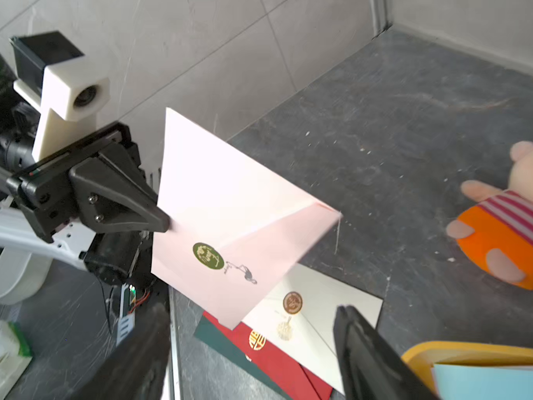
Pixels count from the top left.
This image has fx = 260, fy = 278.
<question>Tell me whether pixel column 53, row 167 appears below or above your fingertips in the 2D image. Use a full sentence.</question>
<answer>In the 2D image, pixel column 53, row 167 is above the fingertips.</answer>
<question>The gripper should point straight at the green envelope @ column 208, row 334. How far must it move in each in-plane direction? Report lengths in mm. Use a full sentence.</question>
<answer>The alignment correction needed for the green envelope @ column 208, row 334 in the tool frame is 77 mm left and 317 mm down.</answer>
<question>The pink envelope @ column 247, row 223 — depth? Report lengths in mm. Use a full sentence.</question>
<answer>From the viewpoint of this photo, the pink envelope @ column 247, row 223 is 172 mm away.</answer>
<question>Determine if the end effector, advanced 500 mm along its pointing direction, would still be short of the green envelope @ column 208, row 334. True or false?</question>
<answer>False.</answer>
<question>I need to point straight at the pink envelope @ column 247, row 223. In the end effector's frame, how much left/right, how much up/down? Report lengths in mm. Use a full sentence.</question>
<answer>The in-plane displacement from the gripper axis to the pink envelope @ column 247, row 223 amounts to 7 mm left and 20 mm down.</answer>
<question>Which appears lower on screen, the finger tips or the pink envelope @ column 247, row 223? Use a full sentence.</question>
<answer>In the image, the finger tips appear lower than the pink envelope @ column 247, row 223.</answer>
